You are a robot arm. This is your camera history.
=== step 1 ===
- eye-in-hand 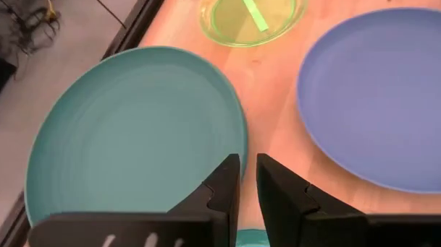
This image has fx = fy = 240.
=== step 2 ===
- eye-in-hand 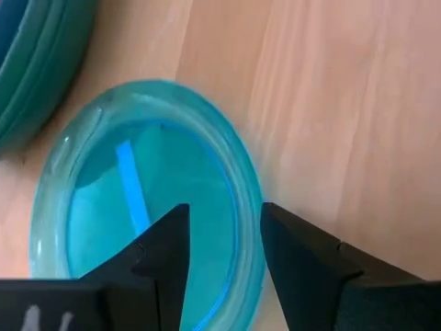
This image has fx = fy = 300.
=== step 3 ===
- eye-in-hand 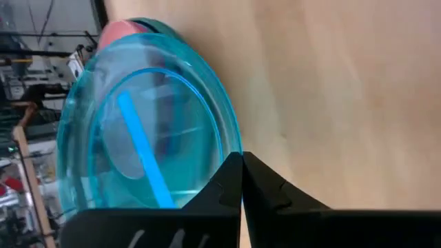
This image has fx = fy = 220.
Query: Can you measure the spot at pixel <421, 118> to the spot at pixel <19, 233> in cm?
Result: 310
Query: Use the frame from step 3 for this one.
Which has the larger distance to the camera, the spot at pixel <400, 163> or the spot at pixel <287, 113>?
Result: spot at pixel <287, 113>
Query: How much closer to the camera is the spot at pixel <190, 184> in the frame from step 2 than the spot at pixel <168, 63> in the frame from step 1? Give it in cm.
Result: 16
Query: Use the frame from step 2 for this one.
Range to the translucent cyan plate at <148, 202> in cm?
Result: 16
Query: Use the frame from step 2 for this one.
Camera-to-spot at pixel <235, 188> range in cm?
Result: 14
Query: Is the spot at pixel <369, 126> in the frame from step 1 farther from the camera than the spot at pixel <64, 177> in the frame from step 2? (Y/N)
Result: Y
